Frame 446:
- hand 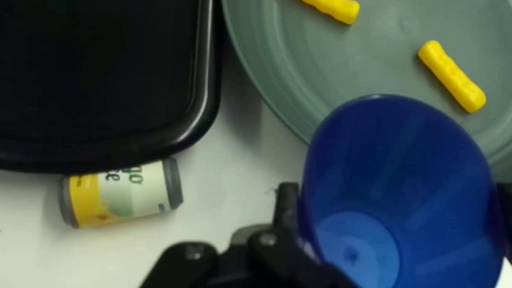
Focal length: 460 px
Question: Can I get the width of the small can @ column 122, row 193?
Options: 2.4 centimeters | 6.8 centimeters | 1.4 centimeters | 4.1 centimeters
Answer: 2.4 centimeters

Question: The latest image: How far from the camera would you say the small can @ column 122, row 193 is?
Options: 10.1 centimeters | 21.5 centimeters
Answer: 21.5 centimeters

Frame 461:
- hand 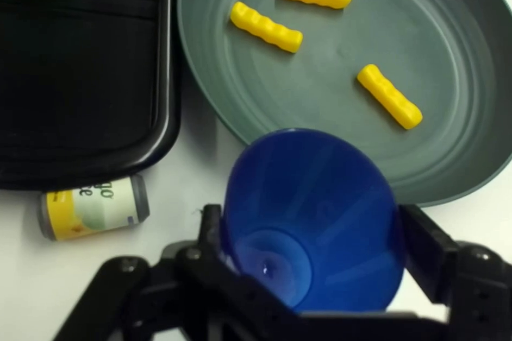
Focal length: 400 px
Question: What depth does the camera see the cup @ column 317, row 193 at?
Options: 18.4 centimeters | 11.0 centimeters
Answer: 18.4 centimeters

